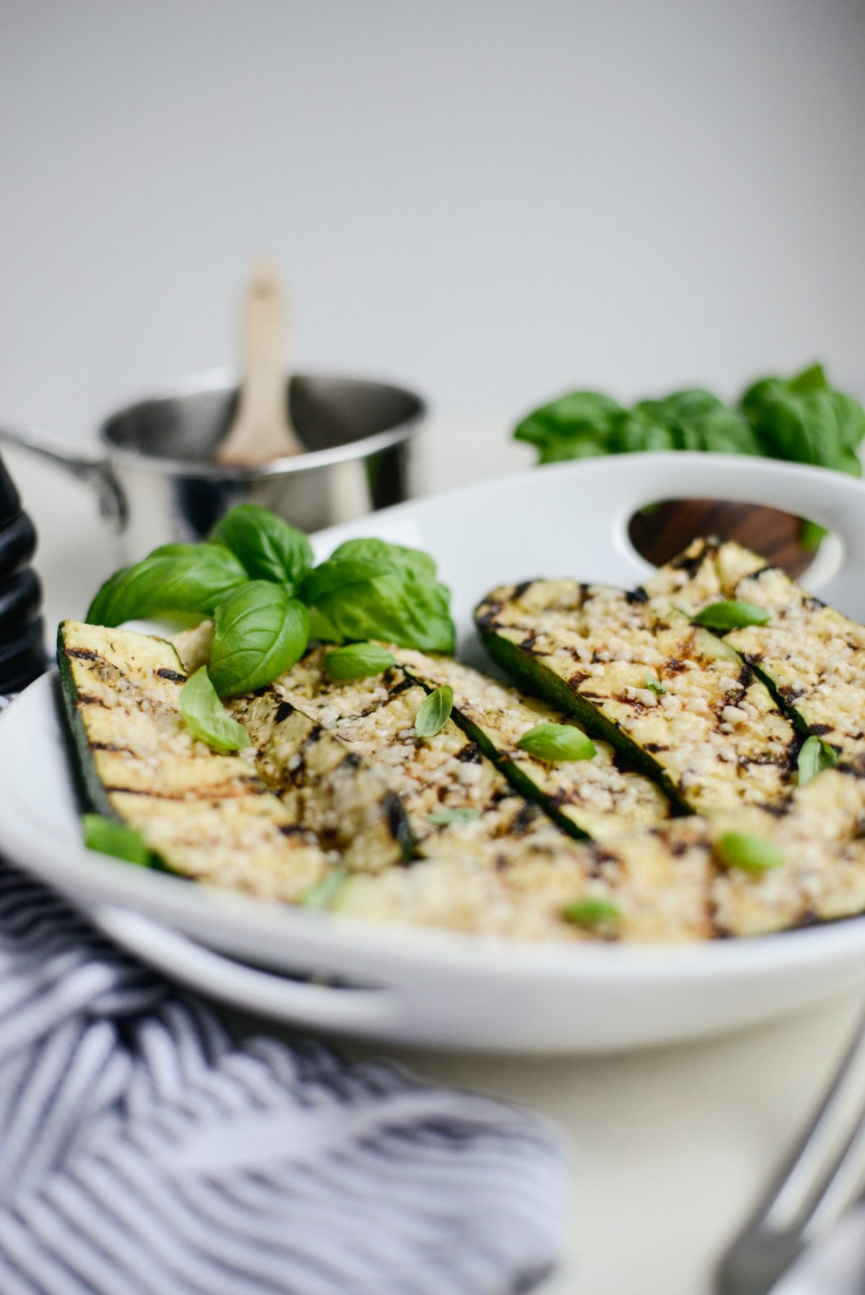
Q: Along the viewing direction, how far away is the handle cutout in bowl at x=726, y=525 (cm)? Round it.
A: 63
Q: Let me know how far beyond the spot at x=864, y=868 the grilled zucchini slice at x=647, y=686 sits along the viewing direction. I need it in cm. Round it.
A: 9
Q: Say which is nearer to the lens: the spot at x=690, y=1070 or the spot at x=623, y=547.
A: spot at x=690, y=1070
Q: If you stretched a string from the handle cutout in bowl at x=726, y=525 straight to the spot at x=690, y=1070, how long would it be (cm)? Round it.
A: 27
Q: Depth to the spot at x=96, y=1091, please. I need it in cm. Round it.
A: 40
